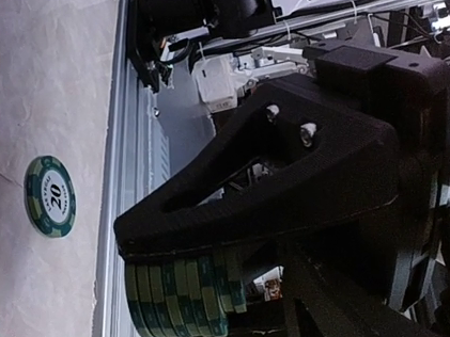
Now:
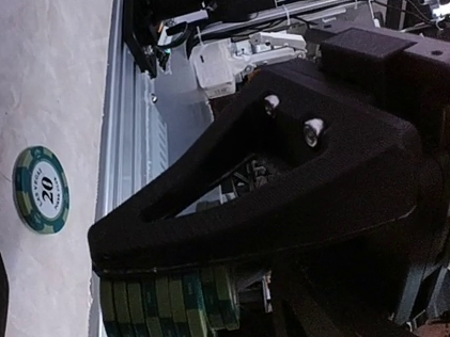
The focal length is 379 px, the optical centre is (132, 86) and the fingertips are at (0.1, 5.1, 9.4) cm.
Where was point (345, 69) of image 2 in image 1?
[336, 81]
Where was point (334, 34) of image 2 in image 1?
[327, 51]
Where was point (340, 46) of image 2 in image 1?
[332, 61]
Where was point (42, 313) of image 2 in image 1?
[50, 311]
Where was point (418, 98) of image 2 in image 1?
[398, 104]
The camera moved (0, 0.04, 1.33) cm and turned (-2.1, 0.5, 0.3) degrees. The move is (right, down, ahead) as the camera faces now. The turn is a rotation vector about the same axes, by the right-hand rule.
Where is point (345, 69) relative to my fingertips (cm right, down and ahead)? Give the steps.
Same point in image 1: (336, 81)
Lens distortion: too large to triangulate
Estimated depth ≈ 9.6 cm
Right of the camera ≈ 6.0 cm
Down from the camera ≈ -0.5 cm
Offset = (right, down, depth) - fingertips = (6.0, -0.5, 9.6) - (0.1, 5.1, 9.4) = (5.9, -5.6, 0.2) cm
Between the fingers? no
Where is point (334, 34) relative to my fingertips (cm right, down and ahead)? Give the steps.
Same point in image 1: (327, 51)
Lens distortion: too large to triangulate
Estimated depth ≈ 10.8 cm
Right of the camera ≈ 6.4 cm
Down from the camera ≈ -1.7 cm
Offset = (right, down, depth) - fingertips = (6.4, -1.7, 10.8) - (0.1, 5.1, 9.4) = (6.3, -6.8, 1.4) cm
Between the fingers? no
